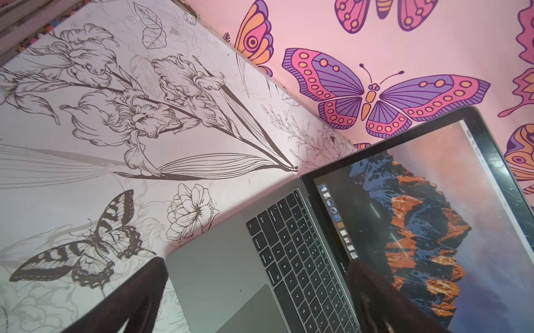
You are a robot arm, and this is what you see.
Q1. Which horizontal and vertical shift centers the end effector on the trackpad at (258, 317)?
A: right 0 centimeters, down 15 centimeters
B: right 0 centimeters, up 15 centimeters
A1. A

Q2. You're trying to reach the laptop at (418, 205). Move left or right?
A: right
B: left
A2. A

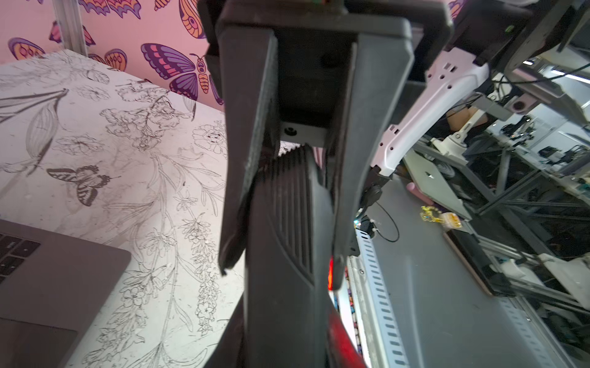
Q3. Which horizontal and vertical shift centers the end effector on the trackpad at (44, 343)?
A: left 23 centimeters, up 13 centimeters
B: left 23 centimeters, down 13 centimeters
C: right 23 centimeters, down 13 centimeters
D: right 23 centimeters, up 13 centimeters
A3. B

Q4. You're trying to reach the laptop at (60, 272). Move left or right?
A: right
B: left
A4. B

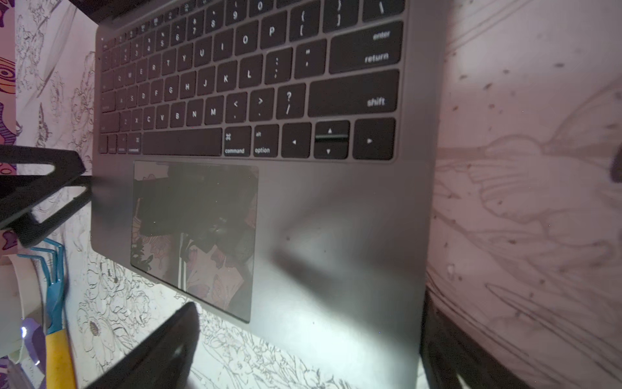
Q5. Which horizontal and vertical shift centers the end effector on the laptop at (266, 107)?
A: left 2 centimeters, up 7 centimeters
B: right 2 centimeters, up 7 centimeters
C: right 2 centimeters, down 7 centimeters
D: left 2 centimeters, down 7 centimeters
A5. A

